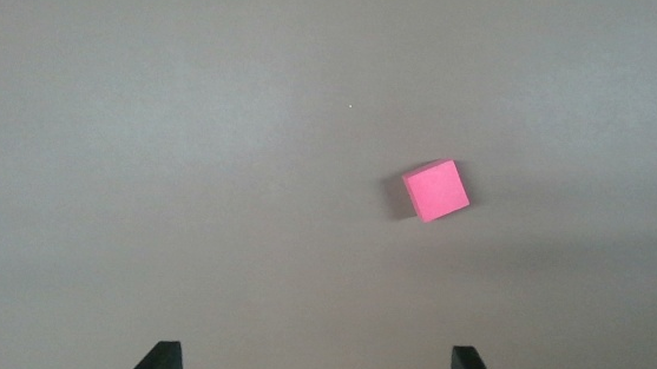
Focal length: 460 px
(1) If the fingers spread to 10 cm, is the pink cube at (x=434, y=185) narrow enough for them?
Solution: yes
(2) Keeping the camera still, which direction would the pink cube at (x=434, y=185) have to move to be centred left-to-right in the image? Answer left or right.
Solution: left
